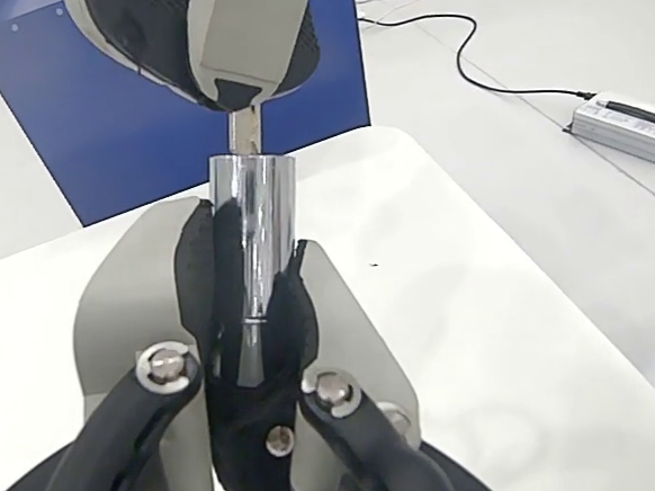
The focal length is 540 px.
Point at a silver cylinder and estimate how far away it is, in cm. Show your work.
Position in the image: (257, 182)
Edges: (253, 154), (253, 385)
Span in pixels = 385 - 154 = 231 px
Physical span ≈ 4.8 cm
Distance = focal length · physical span / span in pixels = 540 · 4.8 / 231 = 11.2 cm
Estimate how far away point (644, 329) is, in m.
1.02
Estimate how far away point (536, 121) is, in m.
1.54
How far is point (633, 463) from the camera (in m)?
0.31
